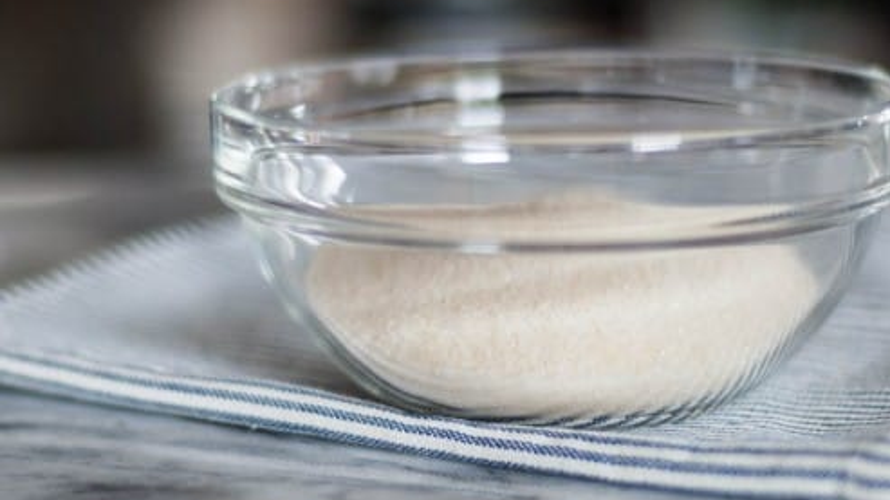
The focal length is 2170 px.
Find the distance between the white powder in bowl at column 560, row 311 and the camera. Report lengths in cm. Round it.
Estimated at 36 centimeters.
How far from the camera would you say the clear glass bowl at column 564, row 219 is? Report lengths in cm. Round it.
Maybe 36 centimeters.
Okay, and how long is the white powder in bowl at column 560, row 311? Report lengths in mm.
close to 83 millimeters
